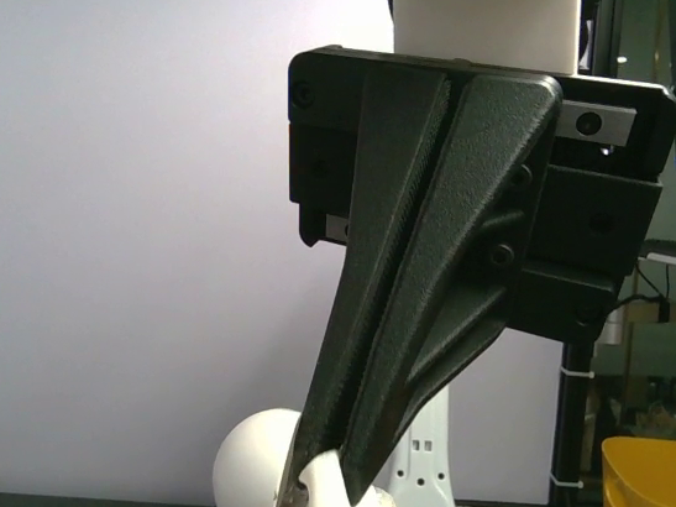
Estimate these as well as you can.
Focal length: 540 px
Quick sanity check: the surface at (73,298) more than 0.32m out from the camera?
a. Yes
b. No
a. Yes
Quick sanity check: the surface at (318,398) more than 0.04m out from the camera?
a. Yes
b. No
a. Yes
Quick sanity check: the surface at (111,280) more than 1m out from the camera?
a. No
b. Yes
a. No
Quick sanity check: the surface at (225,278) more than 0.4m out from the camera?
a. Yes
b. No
a. Yes
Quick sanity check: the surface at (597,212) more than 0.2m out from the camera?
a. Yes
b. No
b. No
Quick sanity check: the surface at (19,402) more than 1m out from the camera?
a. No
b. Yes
a. No
